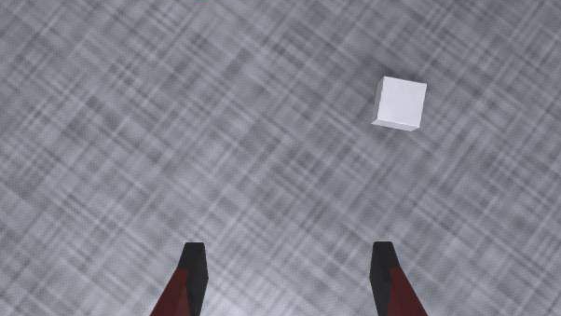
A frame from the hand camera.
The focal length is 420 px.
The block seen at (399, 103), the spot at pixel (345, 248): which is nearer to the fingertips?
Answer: The spot at pixel (345, 248).
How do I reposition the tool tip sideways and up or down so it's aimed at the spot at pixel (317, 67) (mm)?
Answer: Right by 17 millimetres, up by 40 millimetres.
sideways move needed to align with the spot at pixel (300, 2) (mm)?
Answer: Right by 8 millimetres.
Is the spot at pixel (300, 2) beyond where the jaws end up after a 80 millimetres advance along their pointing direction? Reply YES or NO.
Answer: YES.
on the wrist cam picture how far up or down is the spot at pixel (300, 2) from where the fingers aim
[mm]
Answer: Up by 74 millimetres.
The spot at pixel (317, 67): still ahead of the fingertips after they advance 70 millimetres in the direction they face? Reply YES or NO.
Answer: YES.
